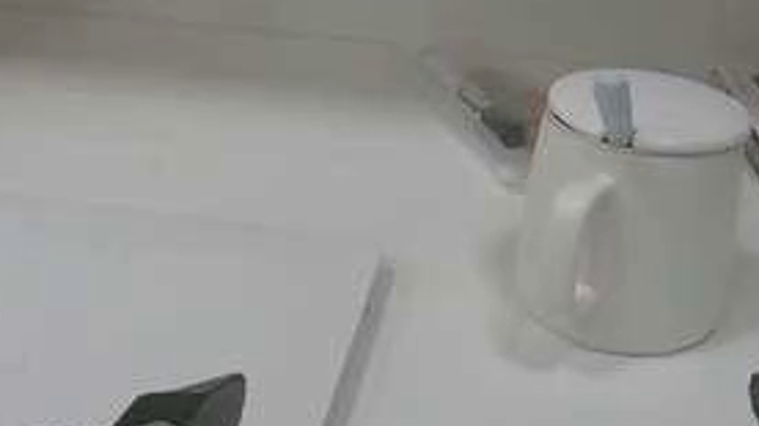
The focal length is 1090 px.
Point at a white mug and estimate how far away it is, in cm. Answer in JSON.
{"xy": [633, 188], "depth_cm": 41.9}
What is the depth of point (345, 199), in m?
0.560
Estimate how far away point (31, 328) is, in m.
0.414
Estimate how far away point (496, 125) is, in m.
0.637
